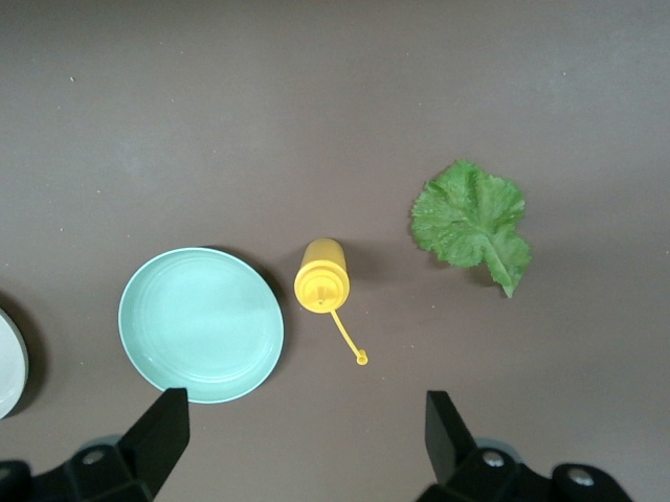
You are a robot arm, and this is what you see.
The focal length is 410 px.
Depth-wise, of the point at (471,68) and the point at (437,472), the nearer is the point at (437,472).
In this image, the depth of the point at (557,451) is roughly 53.3 centimetres.
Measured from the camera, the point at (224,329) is 50.2 centimetres away.
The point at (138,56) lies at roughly 44.4 centimetres from the camera.
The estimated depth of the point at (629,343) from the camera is 49.8 centimetres.
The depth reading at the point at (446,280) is 48.8 centimetres.
